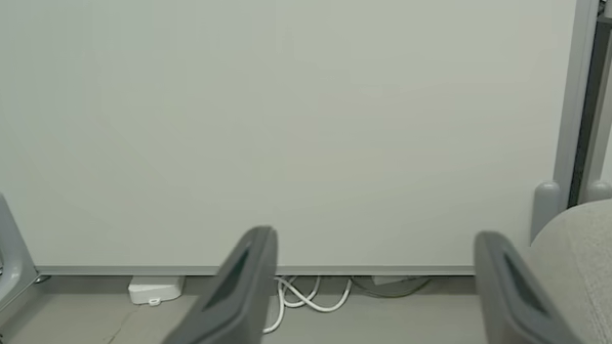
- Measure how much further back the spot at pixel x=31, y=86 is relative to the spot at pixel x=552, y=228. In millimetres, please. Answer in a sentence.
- The spot at pixel x=31, y=86 is farther by 355 millimetres.
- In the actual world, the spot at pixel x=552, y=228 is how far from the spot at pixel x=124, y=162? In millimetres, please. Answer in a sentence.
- My estimate is 669 millimetres.
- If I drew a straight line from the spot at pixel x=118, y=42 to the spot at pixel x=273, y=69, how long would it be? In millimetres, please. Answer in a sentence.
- The distance is about 227 millimetres.
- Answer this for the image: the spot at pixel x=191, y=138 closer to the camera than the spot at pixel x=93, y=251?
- Yes.
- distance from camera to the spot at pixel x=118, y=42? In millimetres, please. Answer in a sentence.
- It's 783 millimetres away.
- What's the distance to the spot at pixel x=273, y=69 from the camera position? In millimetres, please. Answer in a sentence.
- I'd estimate 752 millimetres.
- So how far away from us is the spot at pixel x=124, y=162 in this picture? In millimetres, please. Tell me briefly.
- Approximately 867 millimetres.
